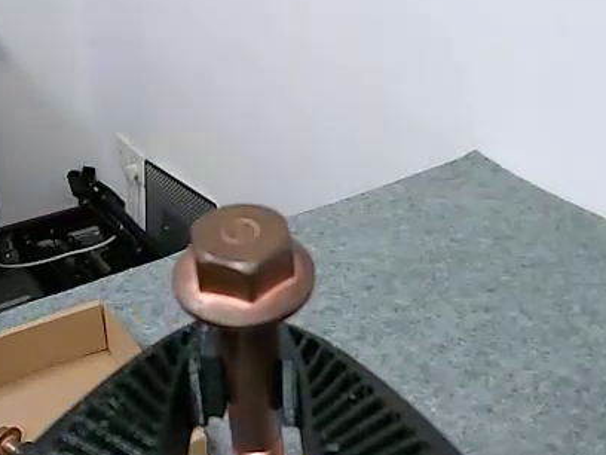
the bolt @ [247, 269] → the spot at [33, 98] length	172.7cm.
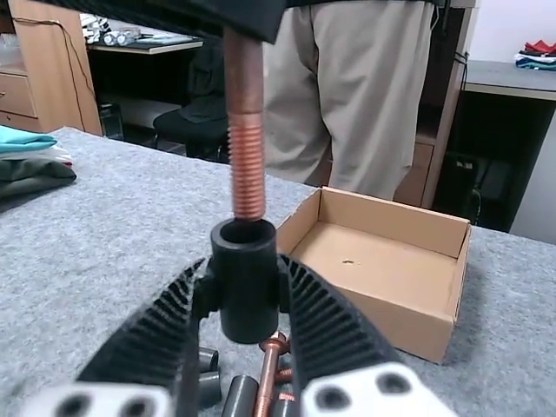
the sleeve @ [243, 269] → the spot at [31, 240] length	35.9cm.
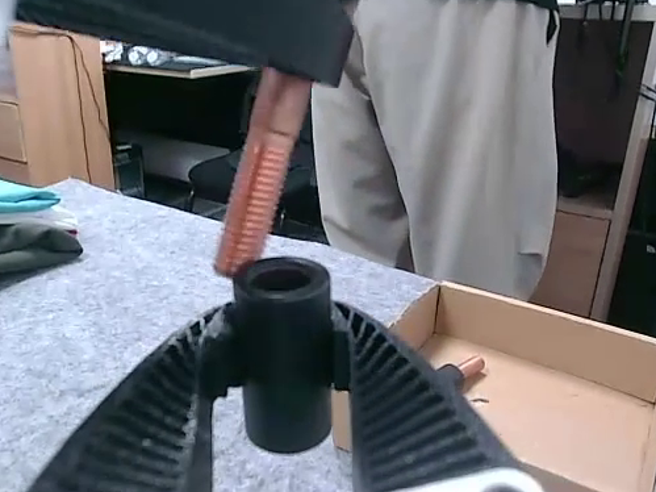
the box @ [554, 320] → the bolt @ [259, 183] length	30.4cm.
